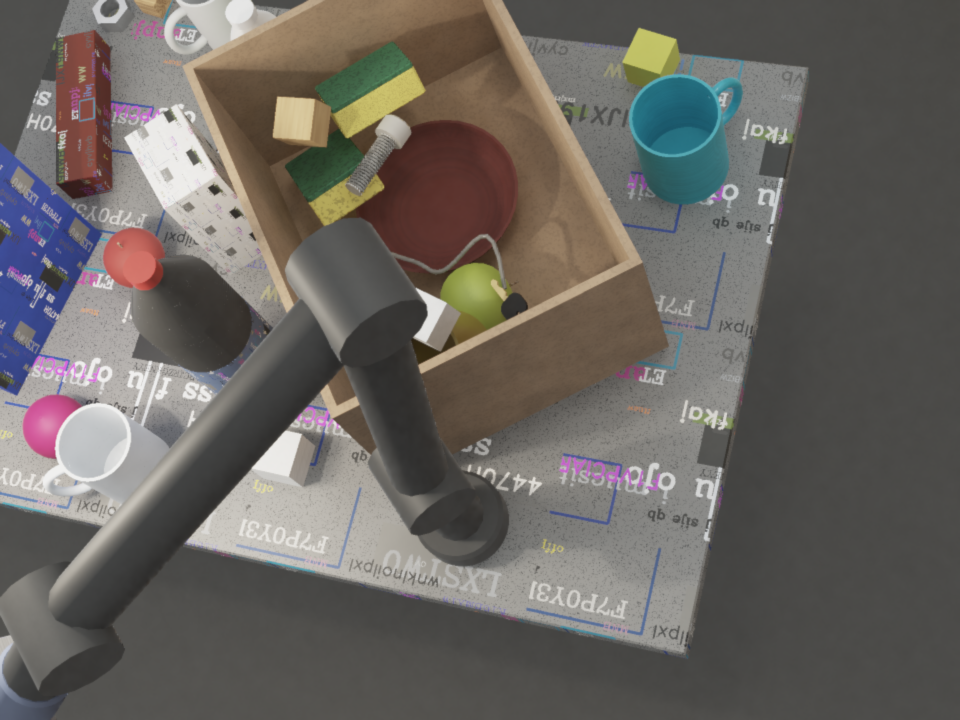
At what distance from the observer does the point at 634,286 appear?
137.3 centimetres

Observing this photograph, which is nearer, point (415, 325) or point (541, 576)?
point (415, 325)

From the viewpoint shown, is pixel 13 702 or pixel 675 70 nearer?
pixel 13 702

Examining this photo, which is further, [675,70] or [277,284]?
[675,70]

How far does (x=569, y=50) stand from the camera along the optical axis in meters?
1.669

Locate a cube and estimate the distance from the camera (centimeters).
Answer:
(301, 121), 148.9 centimeters

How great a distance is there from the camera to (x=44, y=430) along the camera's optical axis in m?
1.586

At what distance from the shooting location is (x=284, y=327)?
1.033 m

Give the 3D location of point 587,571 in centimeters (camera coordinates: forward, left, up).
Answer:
(148.4, -10.2, -20.1)

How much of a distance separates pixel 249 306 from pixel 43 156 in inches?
17.26

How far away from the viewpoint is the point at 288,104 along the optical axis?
4.901 ft

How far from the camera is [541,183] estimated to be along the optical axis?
1622mm

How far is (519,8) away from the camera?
2564mm

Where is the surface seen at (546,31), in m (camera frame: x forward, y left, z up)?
(2.539, -0.108, 0.535)

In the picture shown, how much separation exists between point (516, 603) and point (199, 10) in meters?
0.717

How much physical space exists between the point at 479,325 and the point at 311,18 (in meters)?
0.339

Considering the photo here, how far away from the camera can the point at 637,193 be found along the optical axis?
1.598 m

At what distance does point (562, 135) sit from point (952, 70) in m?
1.175
